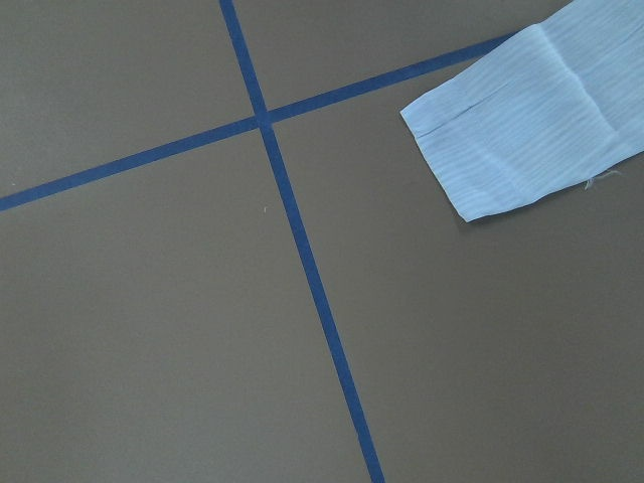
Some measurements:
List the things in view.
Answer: A pale cloth and crossing blue lines on a grey-brown surface.
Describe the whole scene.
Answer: A flat grey-brown surface is crossed by two straight dark blue lines that meet toward the upper left. A pale, light blue or white piece of cloth with creases lies at the upper right, covering part of one line and running out of the frame. The rest of the surface is mostly bare.
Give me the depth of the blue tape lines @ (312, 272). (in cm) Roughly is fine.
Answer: 36 centimetres
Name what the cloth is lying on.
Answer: A flat grey-brown surface with blue lines.
